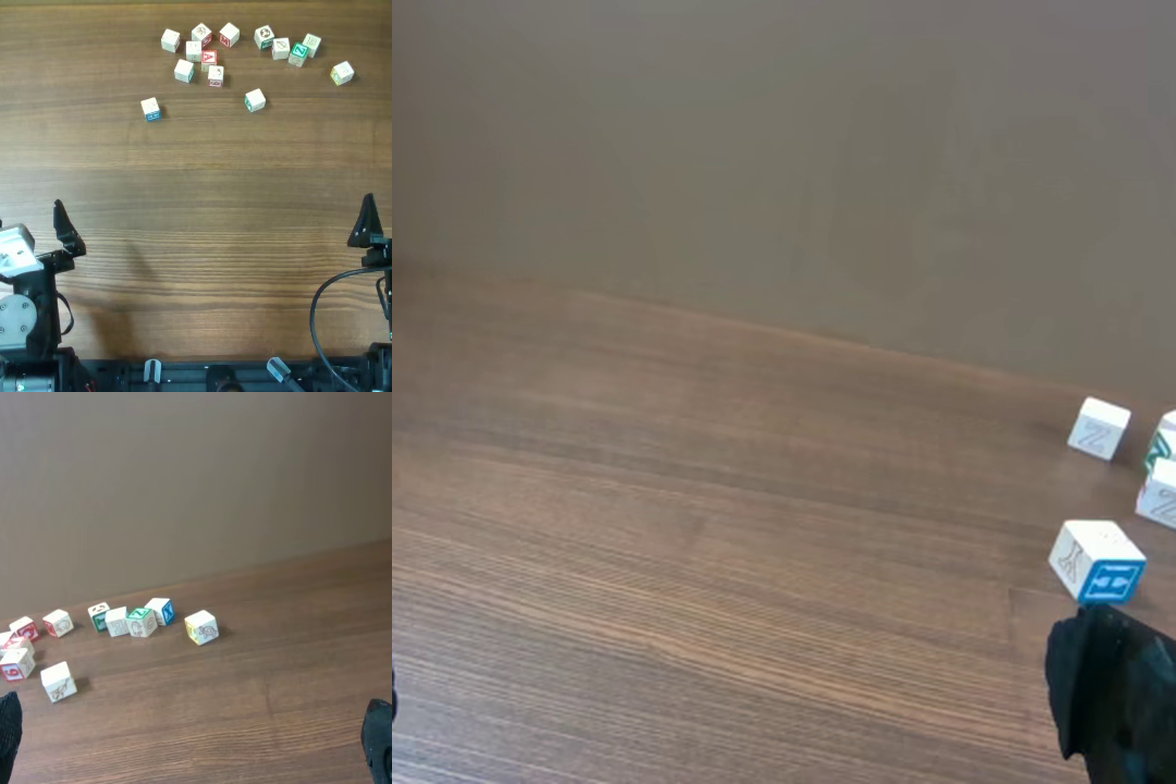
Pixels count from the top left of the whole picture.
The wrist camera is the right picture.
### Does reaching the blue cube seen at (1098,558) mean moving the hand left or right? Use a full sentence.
In the photo, the blue cube seen at (1098,558) is found to the right of the gripper.

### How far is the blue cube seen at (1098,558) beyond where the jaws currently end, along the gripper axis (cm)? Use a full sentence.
Depth-wise, along the approach, the blue cube seen at (1098,558) lies in front of the fingers by 21.2 centimeters.

